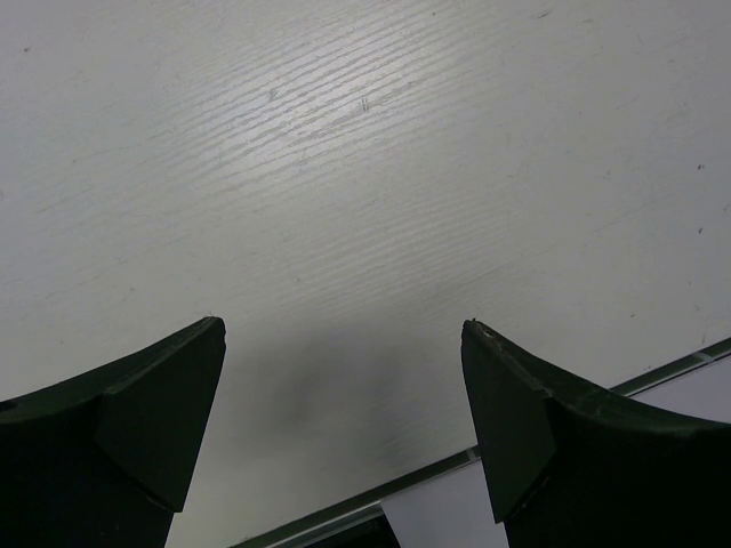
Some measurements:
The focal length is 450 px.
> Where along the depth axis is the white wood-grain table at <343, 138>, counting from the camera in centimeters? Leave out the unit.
23.6
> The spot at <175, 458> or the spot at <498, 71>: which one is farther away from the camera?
spot at <498, 71>
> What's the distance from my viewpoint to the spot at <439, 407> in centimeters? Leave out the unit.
26.1
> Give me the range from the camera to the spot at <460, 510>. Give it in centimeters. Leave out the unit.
26.8
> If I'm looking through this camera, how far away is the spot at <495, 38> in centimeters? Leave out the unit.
23.2
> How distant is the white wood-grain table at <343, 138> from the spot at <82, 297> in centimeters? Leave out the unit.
16.6
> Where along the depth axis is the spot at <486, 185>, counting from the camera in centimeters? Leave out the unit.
24.3
